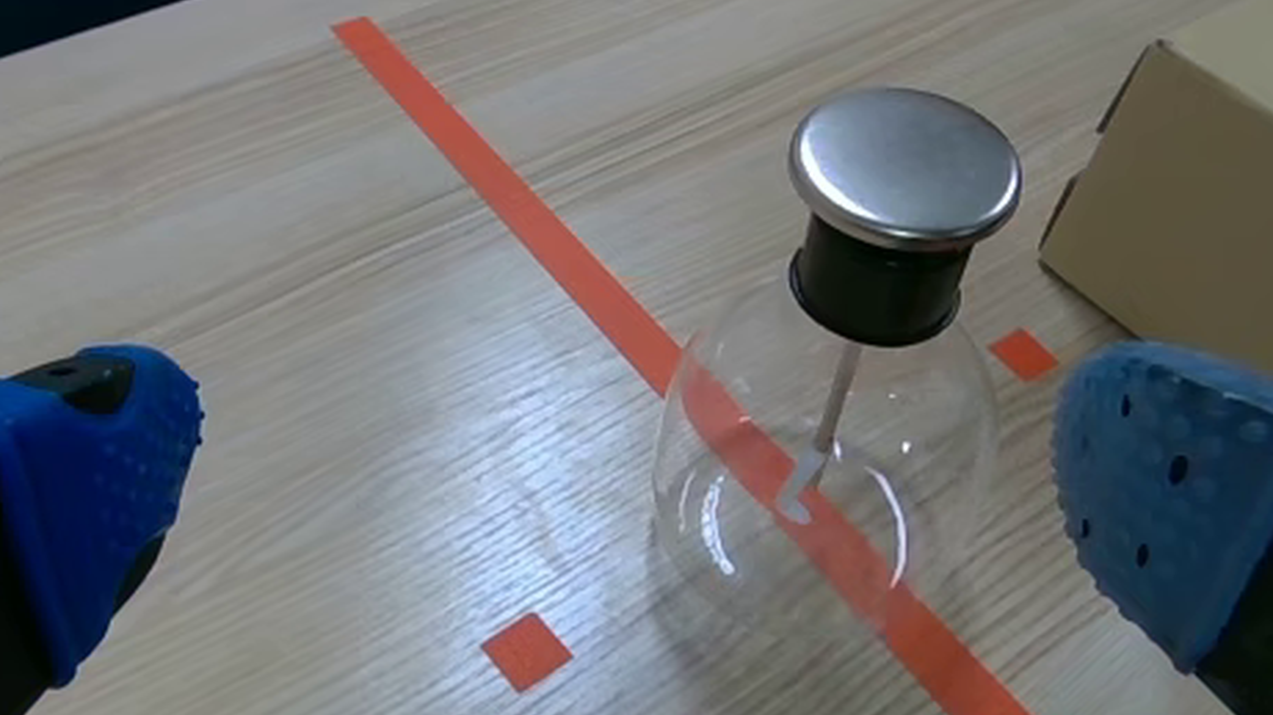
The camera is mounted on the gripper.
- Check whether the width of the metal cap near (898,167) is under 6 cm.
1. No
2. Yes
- 2.
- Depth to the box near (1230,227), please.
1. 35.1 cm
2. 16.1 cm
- 1.
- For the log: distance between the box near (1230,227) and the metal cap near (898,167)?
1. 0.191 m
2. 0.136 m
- 1.
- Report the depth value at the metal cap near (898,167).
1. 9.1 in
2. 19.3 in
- 1.
